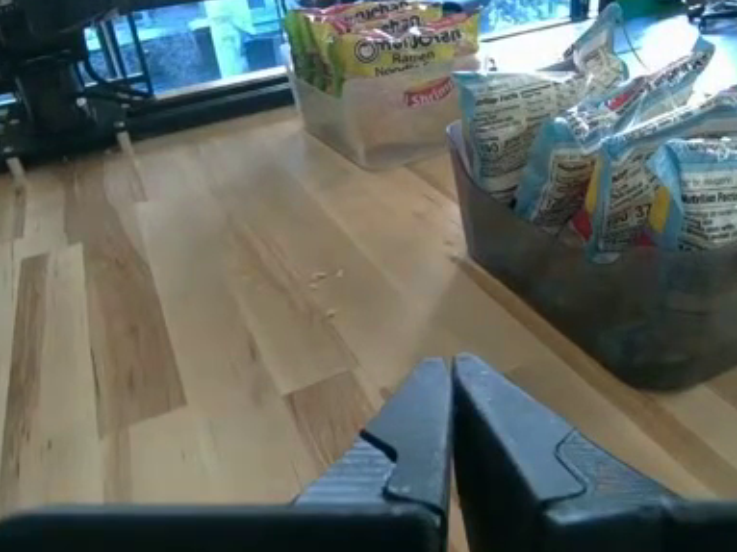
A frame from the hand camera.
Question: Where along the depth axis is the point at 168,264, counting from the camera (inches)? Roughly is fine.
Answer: Looks like 18 in.

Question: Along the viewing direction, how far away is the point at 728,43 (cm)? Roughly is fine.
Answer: Approximately 379 cm.

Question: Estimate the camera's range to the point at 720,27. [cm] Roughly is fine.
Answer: It's 410 cm away.

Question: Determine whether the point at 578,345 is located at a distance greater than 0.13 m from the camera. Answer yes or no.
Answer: yes

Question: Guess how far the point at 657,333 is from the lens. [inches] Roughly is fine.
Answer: The point at 657,333 sits about 10 in away.

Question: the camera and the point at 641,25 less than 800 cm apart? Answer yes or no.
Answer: yes

